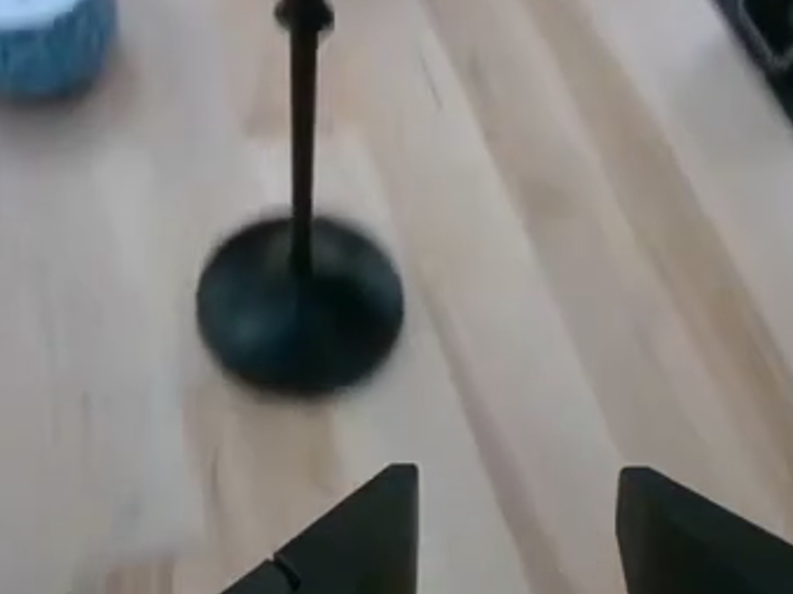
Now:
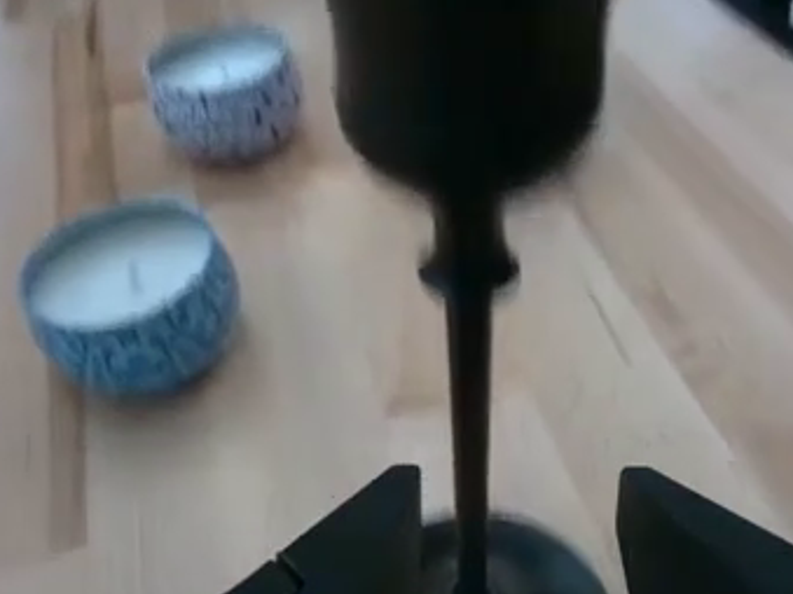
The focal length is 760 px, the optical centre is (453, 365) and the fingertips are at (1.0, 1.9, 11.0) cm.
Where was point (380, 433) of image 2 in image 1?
[239, 151]
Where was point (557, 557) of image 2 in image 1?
[366, 253]
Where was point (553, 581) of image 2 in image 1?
[361, 268]
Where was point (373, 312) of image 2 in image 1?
[236, 42]
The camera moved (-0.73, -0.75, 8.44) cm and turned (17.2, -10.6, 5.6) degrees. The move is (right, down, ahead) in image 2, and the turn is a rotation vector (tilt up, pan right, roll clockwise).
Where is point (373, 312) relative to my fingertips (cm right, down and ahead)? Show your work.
In image 1: (236, 42)
Lens distortion: small
Corrected for the turn = (236, 42) rotated by (-17.2, 10.6, -5.6) degrees = (376, 308)
Disparity in y = 308 − 312 = -4 px, too small to triangulate
Depth by eye ≈ 28.2 cm
Right of the camera = (x − centre x) × depth / focal length = (373 − 453) × 28.2 / 760 = -3.0 cm
Down from the camera = (y − centre y) × depth / focal length = (312 − 365) × 28.2 / 760 = -2.0 cm
From the fingertips = (right, down, depth) − fingertips = (-3.0, -2.0, 28.2) − (1.0, 1.9, 11.0) = (-4.0, -3.9, 17.2) cm
Would the fingertips close on that exact spot? no
